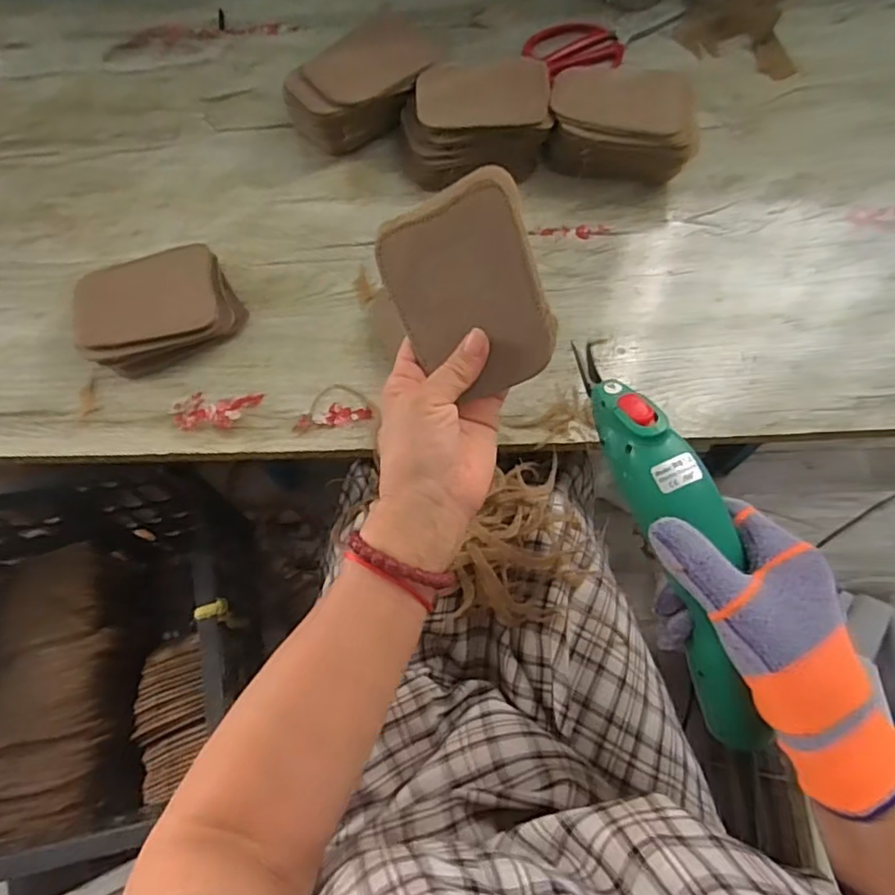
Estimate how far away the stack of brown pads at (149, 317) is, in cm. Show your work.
Opposite edges: (74, 340), (234, 292)
Real size parallel to the image plane ≈ 14.1 cm
Apparent size = √((234 − 74)² + (340 − 292)²) = 167 px
Focal length ≈ 610 px
Distance = focal length × real size ÷ apparent size = 610 × 14.1 ÷ 167 = 51.5 cm
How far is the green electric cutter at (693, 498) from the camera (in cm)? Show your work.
Opposite edges: (592, 342), (745, 752)
Real size parallel to the image plane ≈ 24.0 cm
Apparent size = √((745 − 592)² + (752 − 342)²) = 438 px
Distance = focal length × real size ÷ apparent size = 610 × 24.0 ÷ 438 = 33.4 cm
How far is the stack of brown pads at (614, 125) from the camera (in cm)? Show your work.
Opposite edges: (550, 134), (698, 133)
Real size parallel to the image plane ≈ 14.2 cm
Apparent size = √((698 − 550)² + (134 − 133)²) = 148 px
Distance = focal length × real size ÷ apparent size = 610 × 14.2 ÷ 148 = 58.5 cm
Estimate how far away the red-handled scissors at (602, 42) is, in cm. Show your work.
Opposite edges: (521, 54), (684, 14)
Real size parallel to the image plane ≈ 18.4 cm
Apparent size = √((684 − 521)² + (54 − 14)²) = 168 px
Distance = focal length × real size ÷ apparent size = 610 × 18.4 ÷ 168 = 66.8 cm
